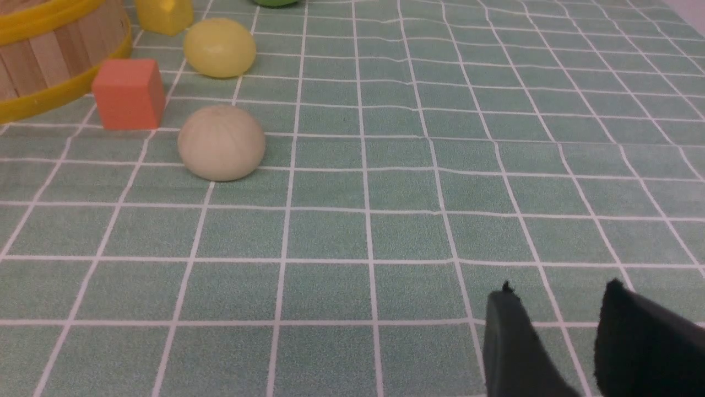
Operator: Where in the image can you see an orange cube?
Robot: <128, 94>
